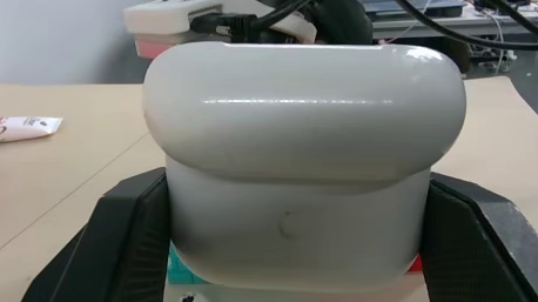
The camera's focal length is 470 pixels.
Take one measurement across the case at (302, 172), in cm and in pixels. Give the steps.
Actual size: about 4.8 cm
Endpoints: (300, 290), (305, 46)
Size in pixels = sqrt((305 - 300)^2 + (290 - 46)^2) = 244 px
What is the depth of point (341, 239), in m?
0.086
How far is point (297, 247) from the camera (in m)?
0.087
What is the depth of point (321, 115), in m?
0.074
